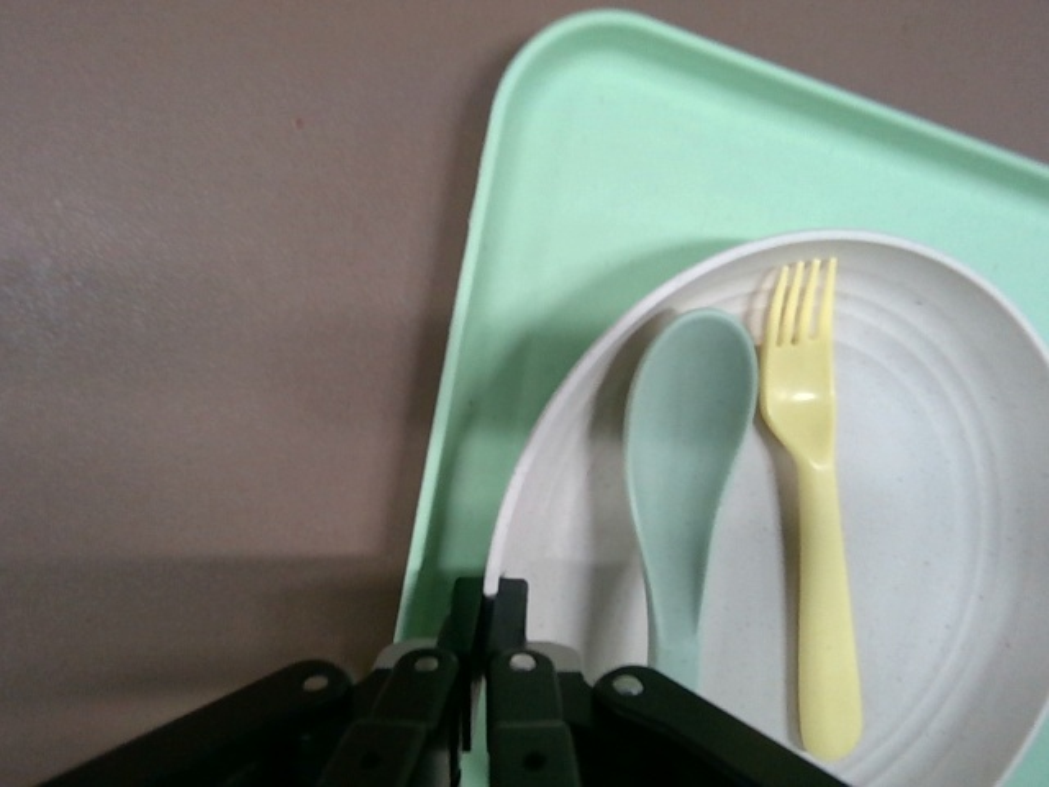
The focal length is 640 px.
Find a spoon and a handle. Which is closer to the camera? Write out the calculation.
Spoon: pixel (694, 389), depth ~ 16.8 cm
Handle: pixel (828, 671), depth ~ 19.1 cm
Depths: 16.8 < 19.1
Closer to the camera: spoon
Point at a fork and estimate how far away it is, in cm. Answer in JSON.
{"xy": [799, 409], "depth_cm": 18.3}
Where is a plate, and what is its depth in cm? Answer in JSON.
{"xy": [941, 364], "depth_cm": 18.9}
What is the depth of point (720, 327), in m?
0.167
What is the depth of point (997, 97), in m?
0.209
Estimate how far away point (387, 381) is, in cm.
16.6
